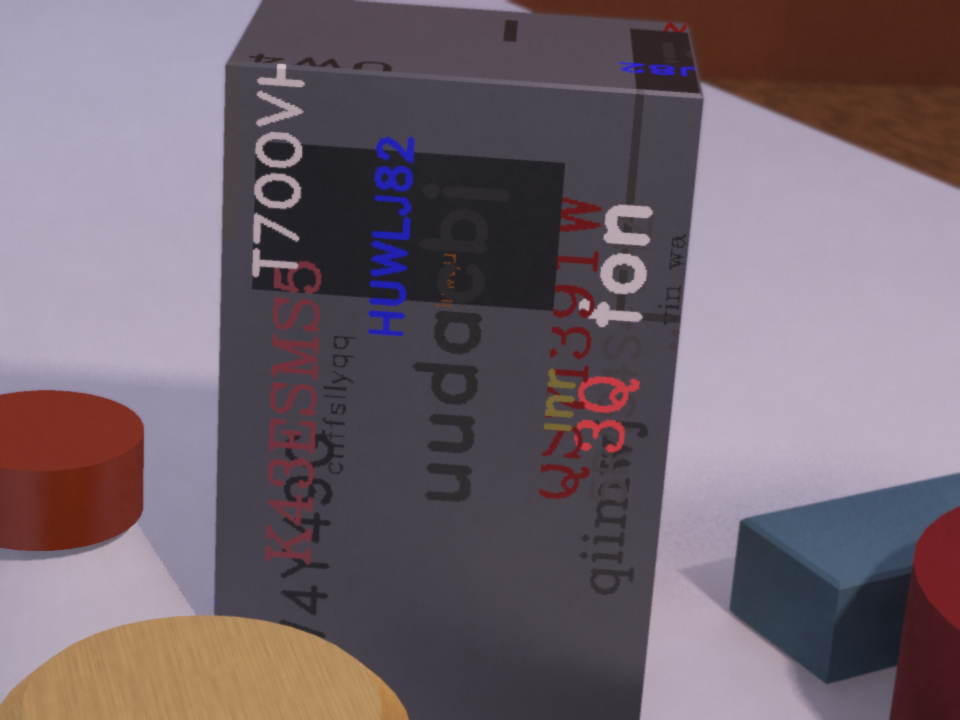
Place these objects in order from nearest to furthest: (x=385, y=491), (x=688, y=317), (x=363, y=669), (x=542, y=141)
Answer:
(x=363, y=669), (x=542, y=141), (x=385, y=491), (x=688, y=317)

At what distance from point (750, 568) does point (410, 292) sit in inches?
6.12

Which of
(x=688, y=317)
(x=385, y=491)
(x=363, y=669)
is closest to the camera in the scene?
(x=363, y=669)

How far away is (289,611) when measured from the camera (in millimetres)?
505

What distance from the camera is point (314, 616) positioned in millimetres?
505

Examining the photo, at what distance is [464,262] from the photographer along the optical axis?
472 millimetres

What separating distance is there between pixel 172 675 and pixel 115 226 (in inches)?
22.97

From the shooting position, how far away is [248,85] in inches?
18.10

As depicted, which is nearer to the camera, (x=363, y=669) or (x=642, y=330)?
(x=363, y=669)

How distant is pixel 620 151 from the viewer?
18.19 inches

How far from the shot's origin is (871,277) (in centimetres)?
85.6

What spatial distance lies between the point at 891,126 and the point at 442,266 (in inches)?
130.41

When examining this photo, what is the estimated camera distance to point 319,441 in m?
0.489

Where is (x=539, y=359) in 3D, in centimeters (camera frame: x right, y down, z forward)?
(1.3, 0.0, 48.0)

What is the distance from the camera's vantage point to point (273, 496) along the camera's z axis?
494 millimetres

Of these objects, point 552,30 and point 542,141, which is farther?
point 552,30

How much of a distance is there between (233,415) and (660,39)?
126mm

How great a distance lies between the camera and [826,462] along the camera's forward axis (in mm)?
693

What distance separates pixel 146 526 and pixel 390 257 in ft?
0.595

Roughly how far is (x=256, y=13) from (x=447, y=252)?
2.90 inches

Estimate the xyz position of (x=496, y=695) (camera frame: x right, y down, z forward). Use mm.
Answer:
(4, 76, 511)

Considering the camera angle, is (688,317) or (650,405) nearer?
(650,405)

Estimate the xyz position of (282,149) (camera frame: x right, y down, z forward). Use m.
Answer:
(-0.041, -0.044, 0.465)
